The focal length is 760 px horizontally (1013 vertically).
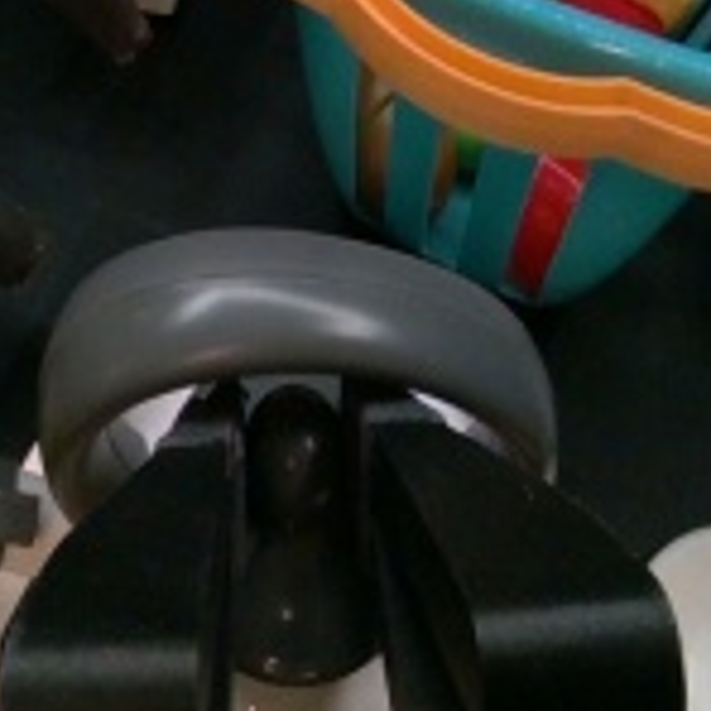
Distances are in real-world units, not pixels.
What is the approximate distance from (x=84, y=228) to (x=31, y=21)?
0.401 feet

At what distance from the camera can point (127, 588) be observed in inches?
3.05

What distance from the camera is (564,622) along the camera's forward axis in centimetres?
7.7

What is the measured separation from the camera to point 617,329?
0.33 meters

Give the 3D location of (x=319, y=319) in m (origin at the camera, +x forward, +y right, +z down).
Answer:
(0.109, -0.005, -0.004)

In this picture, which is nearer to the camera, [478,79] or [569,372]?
[478,79]

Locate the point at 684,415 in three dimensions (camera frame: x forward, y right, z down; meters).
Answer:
(0.309, 0.126, 0.017)

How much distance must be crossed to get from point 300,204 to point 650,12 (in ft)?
0.50

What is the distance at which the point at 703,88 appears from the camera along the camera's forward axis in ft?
0.63

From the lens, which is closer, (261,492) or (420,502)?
(420,502)

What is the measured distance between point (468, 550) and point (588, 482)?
22.0cm

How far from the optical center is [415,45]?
7.95 inches

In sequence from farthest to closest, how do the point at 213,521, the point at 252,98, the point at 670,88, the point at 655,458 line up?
1. the point at 252,98
2. the point at 655,458
3. the point at 670,88
4. the point at 213,521

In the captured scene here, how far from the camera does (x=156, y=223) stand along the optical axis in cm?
32.9

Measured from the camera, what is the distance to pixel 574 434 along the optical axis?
0.30 metres

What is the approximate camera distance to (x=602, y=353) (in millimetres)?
320

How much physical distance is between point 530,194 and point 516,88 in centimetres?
5.7

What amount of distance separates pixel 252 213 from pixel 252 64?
76 mm

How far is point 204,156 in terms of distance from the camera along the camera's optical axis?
349mm

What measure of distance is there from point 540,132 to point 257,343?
120 millimetres

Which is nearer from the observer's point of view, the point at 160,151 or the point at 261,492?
the point at 261,492

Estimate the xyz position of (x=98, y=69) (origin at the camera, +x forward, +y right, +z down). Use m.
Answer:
(0.370, -0.131, -0.110)

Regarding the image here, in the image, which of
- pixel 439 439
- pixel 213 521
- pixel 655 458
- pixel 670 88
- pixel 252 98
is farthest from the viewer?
pixel 252 98
